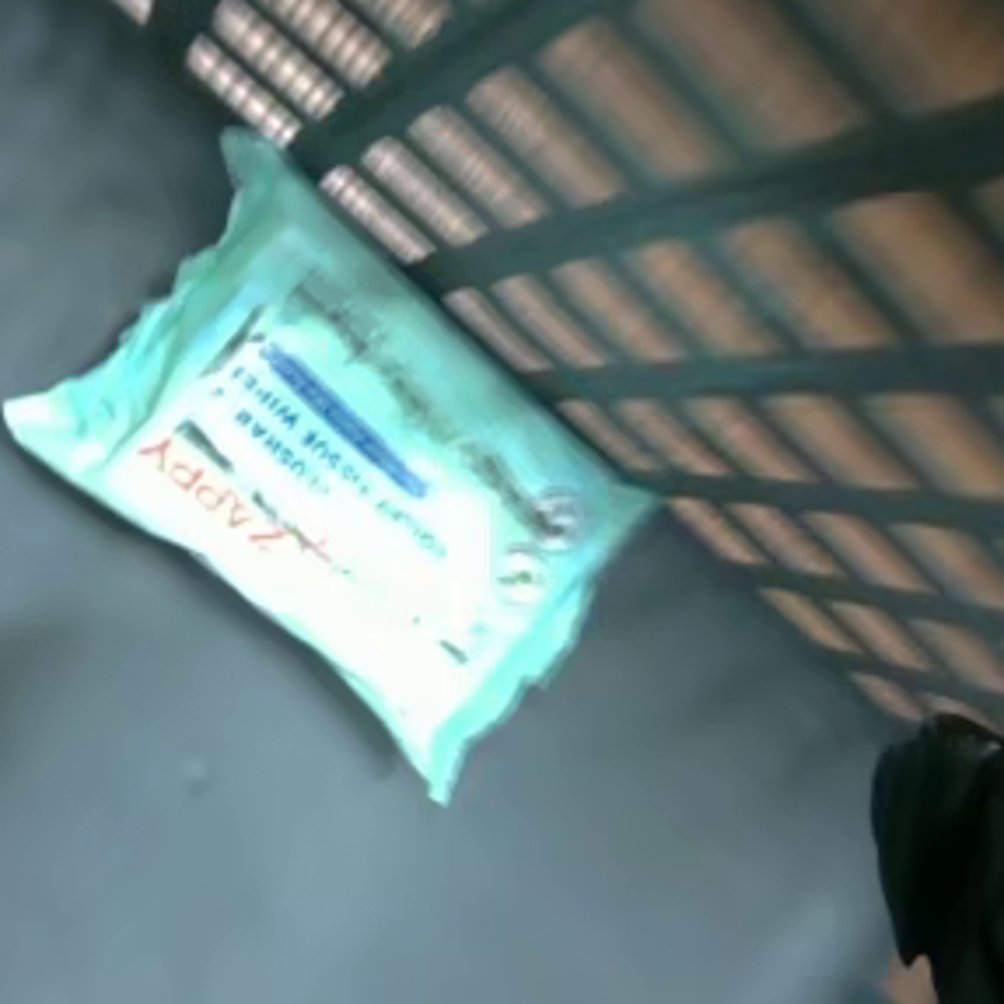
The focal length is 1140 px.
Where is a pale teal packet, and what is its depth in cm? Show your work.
Location: (295, 428)
Endpoints: (155, 302), (564, 653)
Size in the image = √((564 - 155)² + (653 - 302)²) = 539 px
Physical size ≈ 11.6 cm
Distance from the camera = focal length × physical size / size in the image = 1140 × 11.6 / 539 = 24.5 cm
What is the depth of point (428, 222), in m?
0.216
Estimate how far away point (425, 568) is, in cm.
23.4
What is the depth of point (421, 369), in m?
0.235
